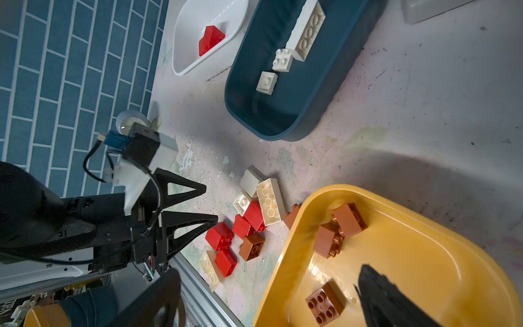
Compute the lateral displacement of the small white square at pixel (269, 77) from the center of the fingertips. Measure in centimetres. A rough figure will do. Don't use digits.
Right: one centimetre.
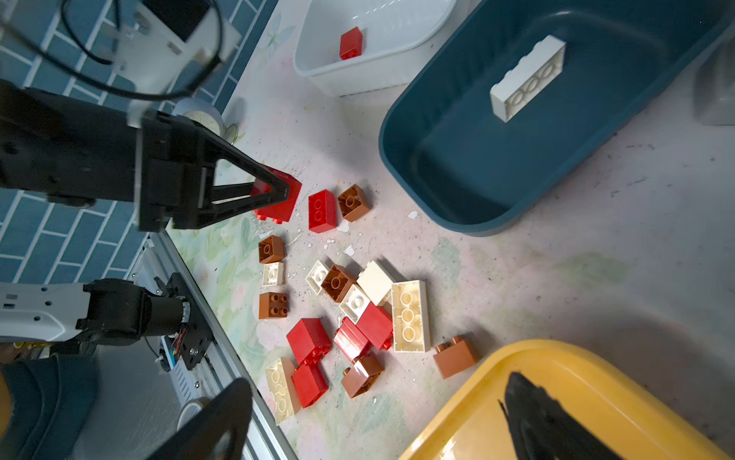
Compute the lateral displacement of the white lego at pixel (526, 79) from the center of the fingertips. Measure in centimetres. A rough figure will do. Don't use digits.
Right: fourteen centimetres.
